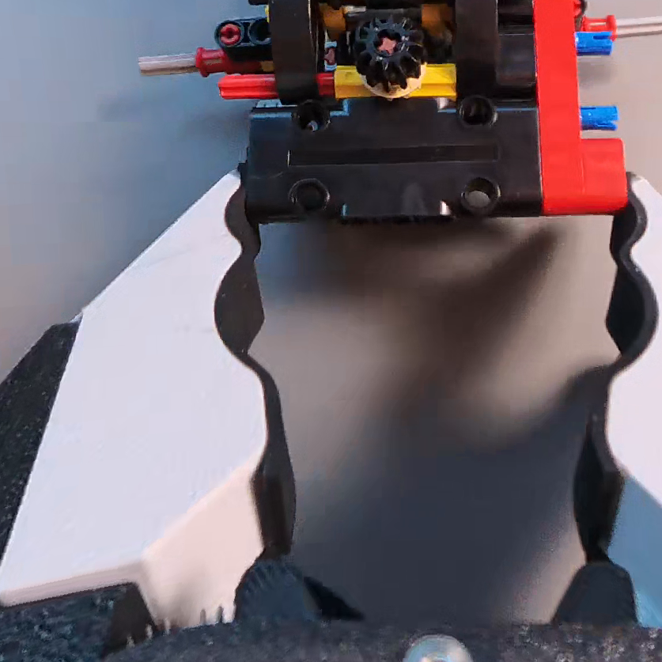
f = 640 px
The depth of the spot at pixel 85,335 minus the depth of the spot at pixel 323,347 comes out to -2.8 inches.
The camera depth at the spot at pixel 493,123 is 4.5 inches.
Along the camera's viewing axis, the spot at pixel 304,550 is 6.4 inches out.
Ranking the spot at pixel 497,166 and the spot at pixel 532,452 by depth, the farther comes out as the spot at pixel 532,452.
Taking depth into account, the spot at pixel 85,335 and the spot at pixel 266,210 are 1.7 inches apart.
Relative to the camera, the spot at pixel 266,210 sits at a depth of 4.9 inches.
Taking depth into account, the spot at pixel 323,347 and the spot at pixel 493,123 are 2.9 inches apart.
